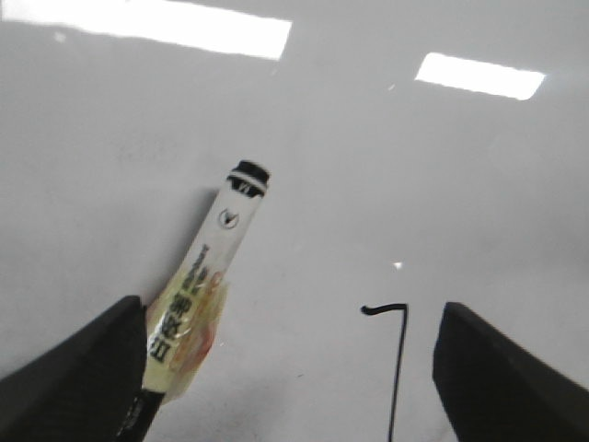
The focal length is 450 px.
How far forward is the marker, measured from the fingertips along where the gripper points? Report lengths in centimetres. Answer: 3.3
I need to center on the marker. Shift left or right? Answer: left
